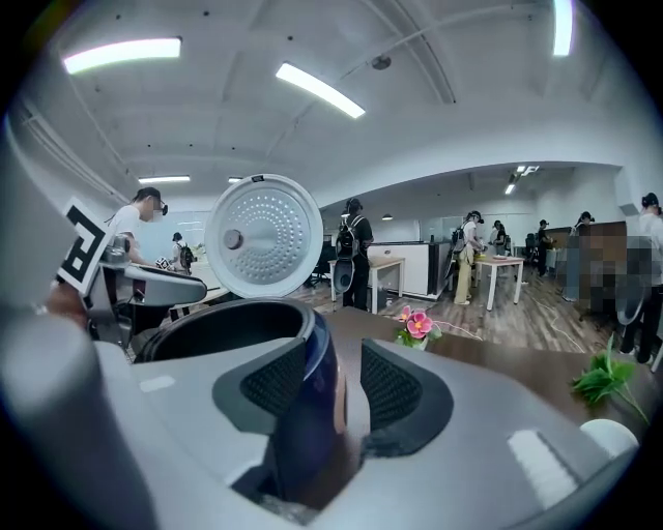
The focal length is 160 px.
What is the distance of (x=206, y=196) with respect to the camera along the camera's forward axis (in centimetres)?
363.2

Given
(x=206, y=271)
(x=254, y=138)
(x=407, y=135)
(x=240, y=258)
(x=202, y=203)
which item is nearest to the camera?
(x=240, y=258)

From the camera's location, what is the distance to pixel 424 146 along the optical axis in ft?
6.694

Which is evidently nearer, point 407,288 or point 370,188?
point 407,288

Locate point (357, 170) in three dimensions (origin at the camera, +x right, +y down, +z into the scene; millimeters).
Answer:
(509, -2008, 3102)

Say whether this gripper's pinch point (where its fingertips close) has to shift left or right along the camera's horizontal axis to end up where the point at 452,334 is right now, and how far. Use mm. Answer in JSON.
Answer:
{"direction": "right", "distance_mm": 399}

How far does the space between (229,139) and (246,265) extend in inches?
168.57

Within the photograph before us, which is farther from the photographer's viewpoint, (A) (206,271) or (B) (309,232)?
(A) (206,271)

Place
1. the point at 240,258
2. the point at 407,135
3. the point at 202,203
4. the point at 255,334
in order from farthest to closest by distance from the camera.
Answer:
1. the point at 202,203
2. the point at 407,135
3. the point at 240,258
4. the point at 255,334

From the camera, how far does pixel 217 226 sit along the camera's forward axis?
0.296 metres

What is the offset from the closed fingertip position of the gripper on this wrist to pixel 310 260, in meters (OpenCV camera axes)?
(-0.041, -0.057, 0.199)

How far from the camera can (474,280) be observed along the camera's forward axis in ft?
9.004

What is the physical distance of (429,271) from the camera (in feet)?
7.689

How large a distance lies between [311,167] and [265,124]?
182.7 cm

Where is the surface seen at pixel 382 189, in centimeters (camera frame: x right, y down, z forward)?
(97.5, -146.6, 292.5)

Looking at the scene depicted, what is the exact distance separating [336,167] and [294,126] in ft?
4.401

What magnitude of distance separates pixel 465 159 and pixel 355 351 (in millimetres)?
2845

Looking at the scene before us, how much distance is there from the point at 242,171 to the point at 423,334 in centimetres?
559.9

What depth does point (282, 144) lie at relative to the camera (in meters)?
3.208

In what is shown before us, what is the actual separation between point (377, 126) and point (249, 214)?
3.541m

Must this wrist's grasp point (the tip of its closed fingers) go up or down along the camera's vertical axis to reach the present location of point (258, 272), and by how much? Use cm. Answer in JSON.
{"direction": "up", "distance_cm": 3.1}

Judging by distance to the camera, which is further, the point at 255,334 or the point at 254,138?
the point at 254,138

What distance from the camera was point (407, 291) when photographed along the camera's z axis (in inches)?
104.60

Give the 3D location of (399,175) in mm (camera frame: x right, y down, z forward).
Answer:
(1163, -1563, 2483)

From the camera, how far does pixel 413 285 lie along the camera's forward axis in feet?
8.367

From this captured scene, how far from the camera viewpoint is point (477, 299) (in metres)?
2.075

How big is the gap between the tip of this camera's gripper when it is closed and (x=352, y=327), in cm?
49.9
